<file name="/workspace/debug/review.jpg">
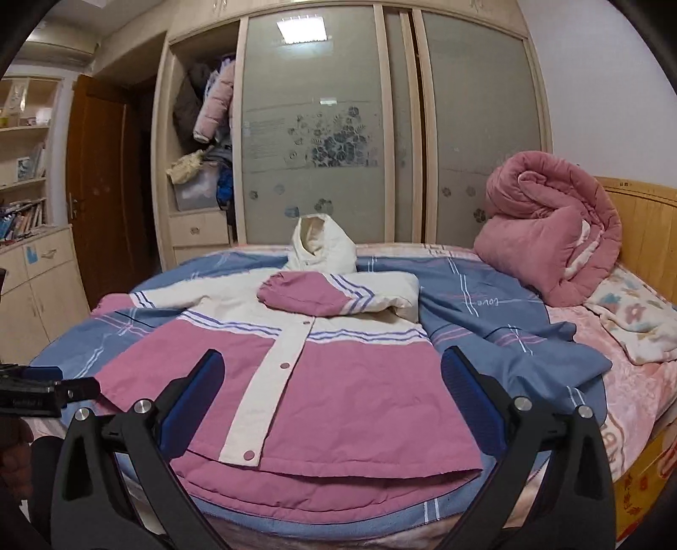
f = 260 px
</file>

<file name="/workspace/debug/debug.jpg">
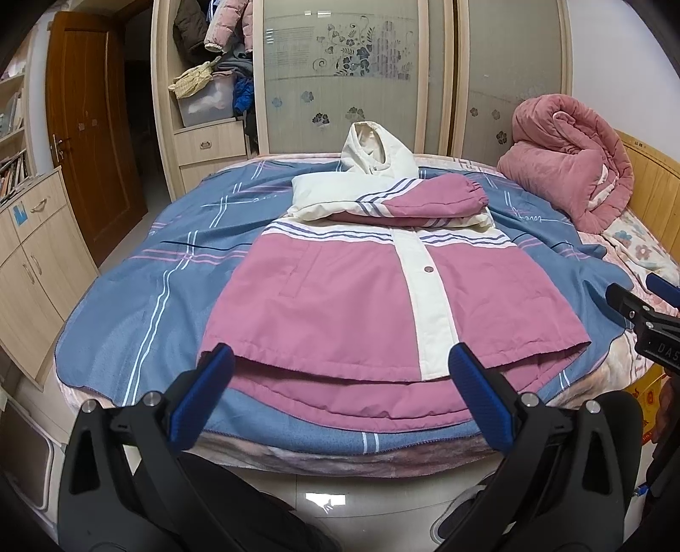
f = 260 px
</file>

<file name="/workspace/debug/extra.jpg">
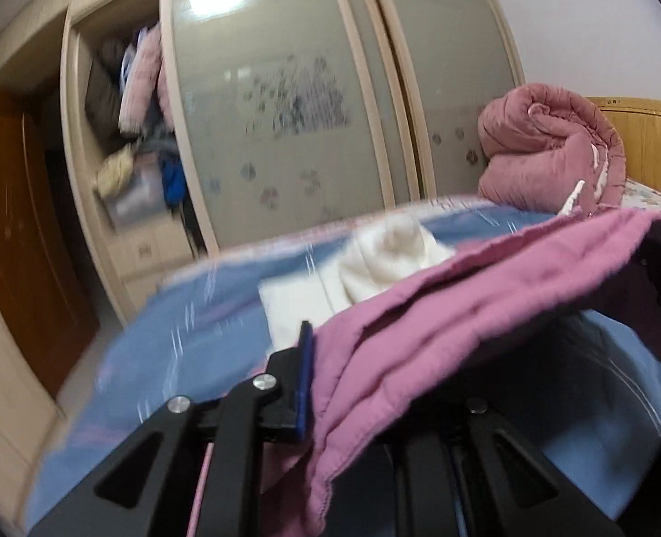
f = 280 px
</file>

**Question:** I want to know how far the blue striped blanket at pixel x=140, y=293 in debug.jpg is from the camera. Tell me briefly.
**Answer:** The depth is 34.6 centimeters.

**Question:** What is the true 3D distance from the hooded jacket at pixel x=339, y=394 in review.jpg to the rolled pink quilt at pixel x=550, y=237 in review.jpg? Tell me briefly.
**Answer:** Approximately 77.6 centimeters.

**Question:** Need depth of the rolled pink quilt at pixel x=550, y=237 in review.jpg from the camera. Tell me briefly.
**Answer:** The rolled pink quilt at pixel x=550, y=237 in review.jpg sits about 60.0 centimeters away.

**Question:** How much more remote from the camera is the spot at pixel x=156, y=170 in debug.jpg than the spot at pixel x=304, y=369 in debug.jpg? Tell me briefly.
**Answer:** 237.2 centimeters, approximately.

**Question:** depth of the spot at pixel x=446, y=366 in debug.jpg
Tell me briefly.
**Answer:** Roughly 27.0 centimeters from the viewpoint.

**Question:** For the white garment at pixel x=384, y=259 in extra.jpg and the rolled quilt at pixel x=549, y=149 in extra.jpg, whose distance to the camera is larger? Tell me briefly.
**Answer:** The more distant is the rolled quilt.

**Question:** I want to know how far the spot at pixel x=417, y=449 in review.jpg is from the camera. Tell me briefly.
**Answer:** Roughly 22.9 centimeters from the viewpoint.

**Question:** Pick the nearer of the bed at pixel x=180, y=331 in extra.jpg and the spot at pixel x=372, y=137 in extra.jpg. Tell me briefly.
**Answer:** It's the bed at pixel x=180, y=331 in extra.jpg.

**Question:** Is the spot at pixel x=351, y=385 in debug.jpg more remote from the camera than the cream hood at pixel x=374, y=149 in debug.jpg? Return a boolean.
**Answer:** false

